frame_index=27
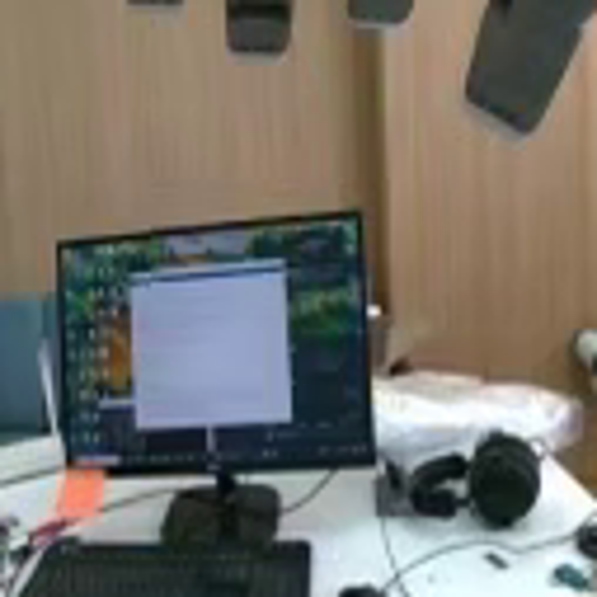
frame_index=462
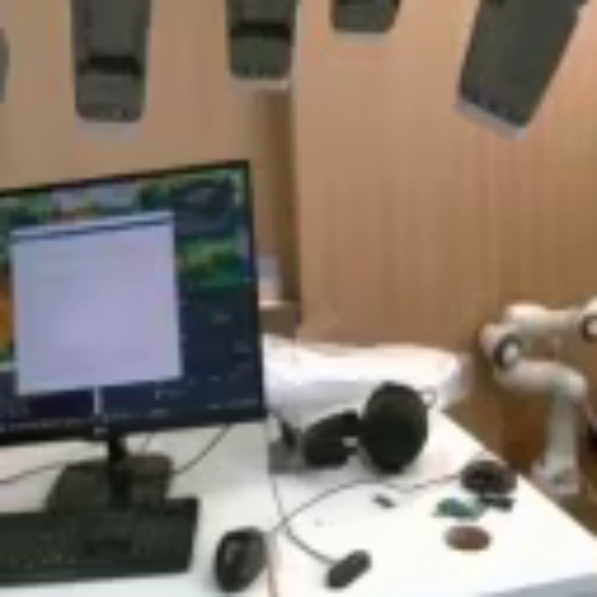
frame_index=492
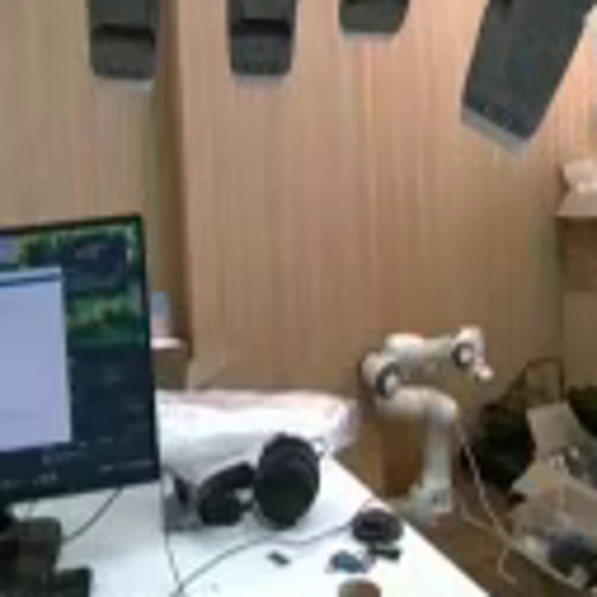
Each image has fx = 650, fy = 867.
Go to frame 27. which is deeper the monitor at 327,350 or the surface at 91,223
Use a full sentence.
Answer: For the monitor at 327,350 versus the surface at 91,223, the deeper object is the surface at 91,223.
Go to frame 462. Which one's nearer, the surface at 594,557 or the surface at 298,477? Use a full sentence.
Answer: Of the surface at 594,557 and the surface at 298,477, nearest the camera position is the surface at 594,557.
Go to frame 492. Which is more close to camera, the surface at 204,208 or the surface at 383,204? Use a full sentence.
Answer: Of the surface at 204,208 and the surface at 383,204, the camera is closer to the surface at 204,208.
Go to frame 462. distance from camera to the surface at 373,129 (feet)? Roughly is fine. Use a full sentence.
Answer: The depth of the surface at 373,129 is 9 feet.
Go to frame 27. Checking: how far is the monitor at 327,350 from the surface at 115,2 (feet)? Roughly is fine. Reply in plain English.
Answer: Straight-line distance, the monitor at 327,350 to the surface at 115,2: 6 feet.
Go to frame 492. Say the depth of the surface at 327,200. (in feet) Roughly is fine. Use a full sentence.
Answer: From where the picture was taken, the surface at 327,200 is about 9 feet away.
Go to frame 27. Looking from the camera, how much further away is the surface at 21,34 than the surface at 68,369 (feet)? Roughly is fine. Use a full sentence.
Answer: With the surface at 68,369 set to zero depth, the surface at 21,34 sits at 5 feet.
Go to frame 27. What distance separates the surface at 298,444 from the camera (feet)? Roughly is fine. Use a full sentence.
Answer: The surface at 298,444 lies at roughly 4 feet from the camera.
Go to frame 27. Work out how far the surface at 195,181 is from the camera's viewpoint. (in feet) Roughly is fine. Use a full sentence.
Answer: The camera's distance to the surface at 195,181 comes out to 9 feet.
